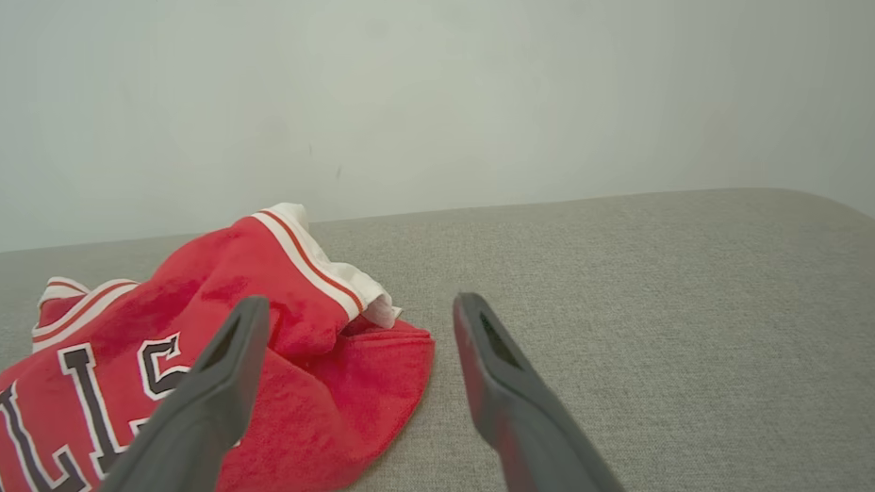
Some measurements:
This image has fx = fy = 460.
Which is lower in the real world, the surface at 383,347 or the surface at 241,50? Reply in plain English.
Of the surface at 383,347 and the surface at 241,50, the surface at 383,347 is lower.
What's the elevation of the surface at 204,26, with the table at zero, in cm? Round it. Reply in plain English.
Relative to the table, the height of the surface at 204,26 is 18 cm.
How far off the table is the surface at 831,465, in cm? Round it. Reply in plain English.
Relative to the table, the height of the surface at 831,465 is 0 cm.
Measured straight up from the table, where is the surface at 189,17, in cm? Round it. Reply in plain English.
Measured up from the table, the surface at 189,17 is at 19 cm.
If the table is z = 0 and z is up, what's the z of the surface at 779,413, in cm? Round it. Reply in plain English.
The surface at 779,413 is 0 cm above the table.
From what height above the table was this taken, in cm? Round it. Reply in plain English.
The lens's height over the table is 18 cm.
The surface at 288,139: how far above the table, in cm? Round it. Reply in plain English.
The surface at 288,139 is 3 cm above the table.
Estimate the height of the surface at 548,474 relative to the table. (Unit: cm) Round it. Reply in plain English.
Relative to the table, the height of the surface at 548,474 is 12 cm.
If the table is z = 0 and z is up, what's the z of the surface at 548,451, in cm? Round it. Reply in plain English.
The surface at 548,451 is 12 cm above the table.
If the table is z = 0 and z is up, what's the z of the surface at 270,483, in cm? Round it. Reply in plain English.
Measured up from the table, the surface at 270,483 is at 2 cm.
